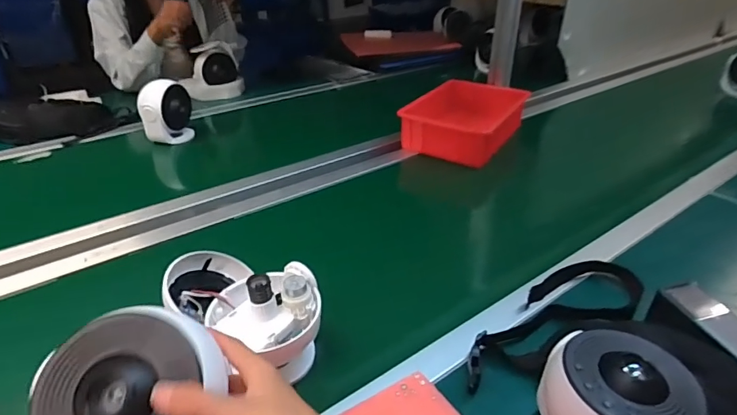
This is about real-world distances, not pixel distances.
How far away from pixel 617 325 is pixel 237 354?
0.422 meters

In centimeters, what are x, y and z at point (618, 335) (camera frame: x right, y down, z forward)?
(22.1, 11.3, 39.8)

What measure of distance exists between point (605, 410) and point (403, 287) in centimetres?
93.6

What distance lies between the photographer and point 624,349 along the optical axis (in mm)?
383

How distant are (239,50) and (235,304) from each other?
1205 mm

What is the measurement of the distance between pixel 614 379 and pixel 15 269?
792mm

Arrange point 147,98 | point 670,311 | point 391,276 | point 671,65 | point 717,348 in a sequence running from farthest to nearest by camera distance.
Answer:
point 671,65 > point 391,276 > point 147,98 > point 670,311 > point 717,348

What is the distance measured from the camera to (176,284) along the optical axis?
0.554 metres

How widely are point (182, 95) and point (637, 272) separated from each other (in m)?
1.102

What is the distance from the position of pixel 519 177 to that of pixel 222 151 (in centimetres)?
96.3

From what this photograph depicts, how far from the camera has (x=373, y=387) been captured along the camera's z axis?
0.516 m

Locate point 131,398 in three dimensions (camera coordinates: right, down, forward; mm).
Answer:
(-145, 117, 277)

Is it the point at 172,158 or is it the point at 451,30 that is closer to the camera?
the point at 172,158

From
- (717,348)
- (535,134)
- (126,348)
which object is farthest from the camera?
(535,134)

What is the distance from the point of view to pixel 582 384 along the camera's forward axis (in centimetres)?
35.6

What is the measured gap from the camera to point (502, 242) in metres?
1.406

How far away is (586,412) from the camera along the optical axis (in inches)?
13.67

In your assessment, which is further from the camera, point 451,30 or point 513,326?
point 451,30

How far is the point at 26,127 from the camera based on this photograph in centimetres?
99.1

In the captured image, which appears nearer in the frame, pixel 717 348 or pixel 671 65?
pixel 717 348

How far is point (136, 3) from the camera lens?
1423 mm

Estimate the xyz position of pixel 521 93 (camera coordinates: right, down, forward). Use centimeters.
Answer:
(37.0, -27.6, 109.3)

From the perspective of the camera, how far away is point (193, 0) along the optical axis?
129.3 centimetres
